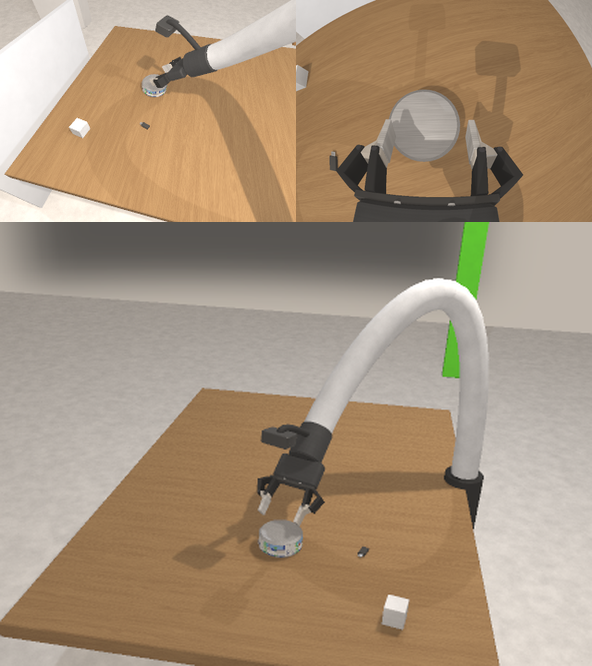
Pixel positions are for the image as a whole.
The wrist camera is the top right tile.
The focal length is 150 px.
**In which lateral direction, left or right, does the block sit relative to the gripper?**
Left, judging by the image.

**Give me the side offset to the can, measured from the fingertips. I need it in millimetres. A rough figure will do.**
Roughly 7 mm left for the can.

**What depth does the camera see the block at, in millimetres? A rough figure will do.**
Depth: 198 mm.

**Depth reading at the can, in millimetres? A rough figure will do.**
Estimated at 170 mm.

